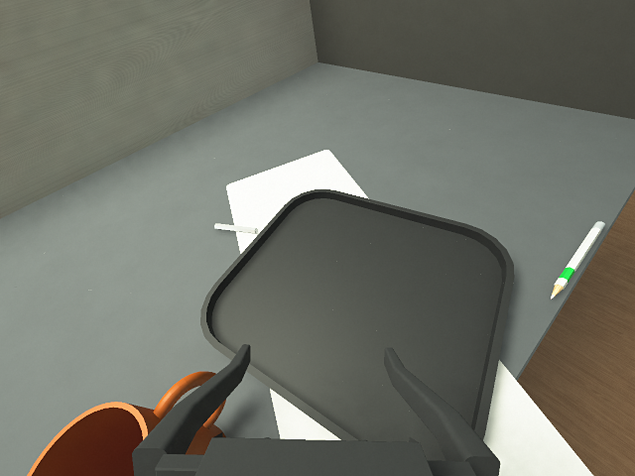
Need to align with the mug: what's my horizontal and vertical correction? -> Translate 14.7 centimetres left and 7.0 centimetres down.
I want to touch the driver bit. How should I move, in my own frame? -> Estimate: 12.7 centimetres left, 5.5 centimetres up and 24.1 centimetres forward.
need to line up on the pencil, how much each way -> Move 28.3 centimetres right and 3.7 centimetres up.
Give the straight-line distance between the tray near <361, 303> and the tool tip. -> I estimate 13.3 centimetres.
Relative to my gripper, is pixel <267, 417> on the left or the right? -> For pixel <267, 417>, it's left.
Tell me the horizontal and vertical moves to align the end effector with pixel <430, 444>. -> Roughly 9.0 centimetres right and 9.3 centimetres down.
